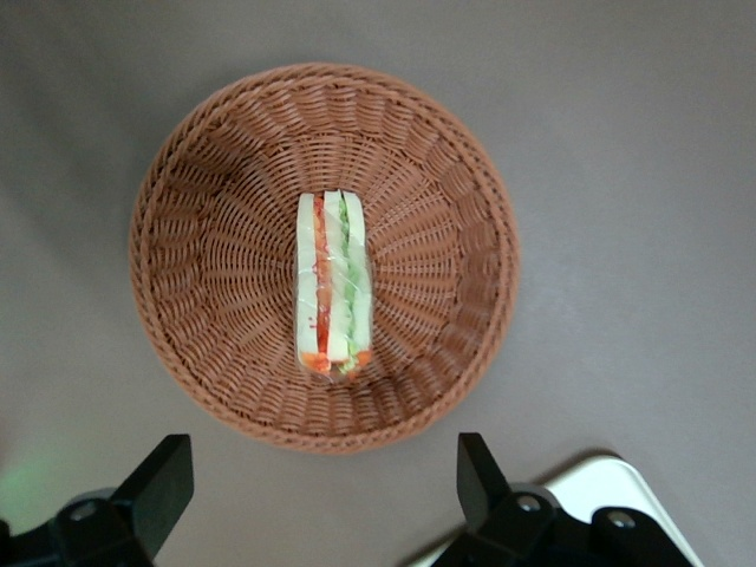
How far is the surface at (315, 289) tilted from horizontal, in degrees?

47

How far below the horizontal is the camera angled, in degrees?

79

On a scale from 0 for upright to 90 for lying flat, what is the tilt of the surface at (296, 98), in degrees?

31

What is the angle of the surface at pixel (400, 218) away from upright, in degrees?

85

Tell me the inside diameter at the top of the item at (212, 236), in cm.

27.1

